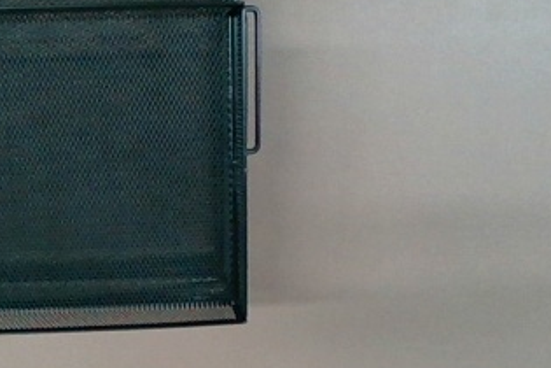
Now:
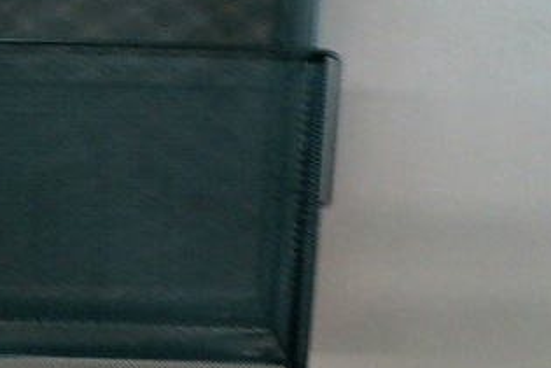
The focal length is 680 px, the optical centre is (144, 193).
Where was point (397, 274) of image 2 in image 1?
[346, 223]
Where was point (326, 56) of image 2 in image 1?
[243, 9]
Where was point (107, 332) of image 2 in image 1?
[65, 287]
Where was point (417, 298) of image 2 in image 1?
[366, 245]
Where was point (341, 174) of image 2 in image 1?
[285, 130]
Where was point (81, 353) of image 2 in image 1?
[37, 304]
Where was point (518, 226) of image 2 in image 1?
[457, 170]
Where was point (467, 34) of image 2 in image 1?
out of view
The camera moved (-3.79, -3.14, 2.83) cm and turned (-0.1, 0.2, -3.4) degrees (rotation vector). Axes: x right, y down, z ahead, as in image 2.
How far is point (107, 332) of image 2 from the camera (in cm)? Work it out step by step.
Match in image 1: (65, 287)
Lens distortion: small
With the camera's turn undone = (65, 287) rotated by (0.1, -0.2, 3.4) degrees = (57, 281)
Shift in y = 281 - 332 = -51 px
Pixels from centre = 281 - 193 = 88 px
Depth = (focal length · move down - pixels from centre · move ahead) / shift = (680 · (-3.14) - 88 · 2.83) / (-51) = (-2135.2 - 249.04) / (-51) = -2384.24 / (-51) = 46.7 cm
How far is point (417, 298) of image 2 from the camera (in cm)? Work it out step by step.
Match in image 1: (366, 245)
Lens distortion: small
With the camera's turn undone = (366, 245) rotated by (0.1, -0.2, 3.4) degrees = (360, 257)
Shift in x = 360 - 417 = -57 px
Pixels from centre = 360 - 144 = 216 px
Depth = (focal length · move right - pixels from centre · move ahead) / shift = (680 · (-3.79) - 216 · 2.83) / (-57) = (-2577.2 - 611.28) / (-57) = -3188.48 / (-57) = 55.9 cm
